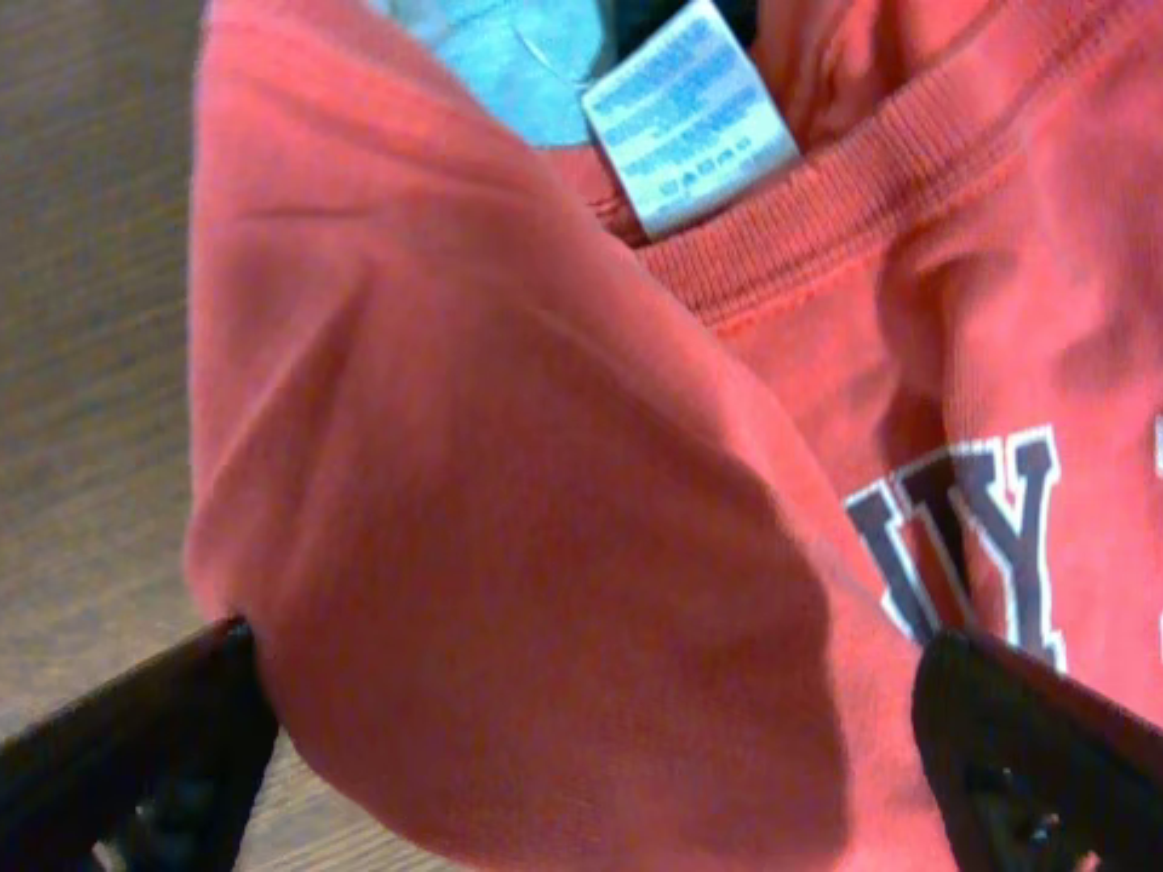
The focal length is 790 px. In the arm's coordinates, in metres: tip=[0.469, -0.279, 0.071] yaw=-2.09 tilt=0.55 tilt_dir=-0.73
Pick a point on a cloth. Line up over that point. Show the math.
Cloth: at (614, 475)
Going straight down, the gripper lands at: (590, 717)
Error right in the image: about 0.003 m
Error up in the image: about 0.031 m
Image right, in the arm's axes = (cos(yaw), sin(yaw)) = (cos(-2.09), sin(-2.09)) = (-0.496, -0.868)
Image up, in the arm's axes = (-sin(yaw), cos(yaw)) = (0.868, -0.496)
Move = error right * image right + error up * image up = 0.003 * (-0.496, -0.868) + 0.031 * (0.868, -0.496) = (0.025, -0.018) m
Target = tip + move = (0.469, -0.279) + (0.025, -0.018) = (0.494, -0.297) m
Length of the move = sqrt(0.025^2 + (-0.018)^2) = 0.031 m
Lined up before the move (within 0.02 m)? 0.031 >= 0.02, so no
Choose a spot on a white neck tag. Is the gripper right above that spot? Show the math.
White neck tag: at (689, 129)
Going straight down, the gripper lands at: (590, 717)
Error right in the image: about 0.024 m
Error up in the image: about 0.101 m
Image right, in the arm's axes = (cos(yaw), sin(yaw)) = (cos(-2.09), sin(-2.09)) = (-0.496, -0.868)
Image up, in the arm's axes = (-sin(yaw), cos(yaw)) = (0.868, -0.496)
Move = error right * image right + error up * image up = 0.024 * (-0.496, -0.868) + 0.101 * (0.868, -0.496) = (0.076, -0.071) m
Target = tip + move = (0.469, -0.279) + (0.076, -0.071) = (0.545, -0.350) m
Length of the move = sqrt(0.076^2 + (-0.071)^2) = 0.104 m
Lined up (within 0.02 m)? 0.104 >= 0.02, so no
